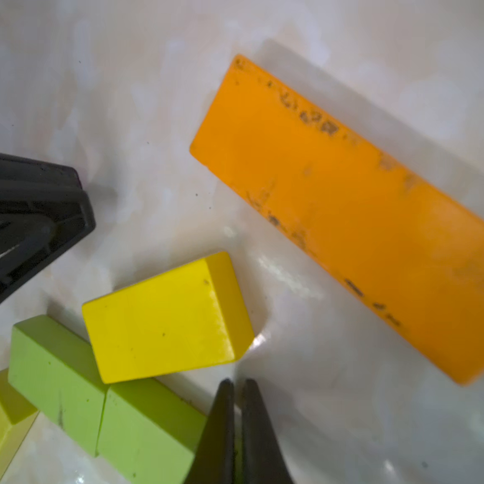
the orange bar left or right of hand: right
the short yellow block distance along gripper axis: 0.009 m
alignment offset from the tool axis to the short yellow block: 0.026 m to the left, then 0.027 m up
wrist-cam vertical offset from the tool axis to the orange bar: 0.064 m up
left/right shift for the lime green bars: 0.079 m to the left
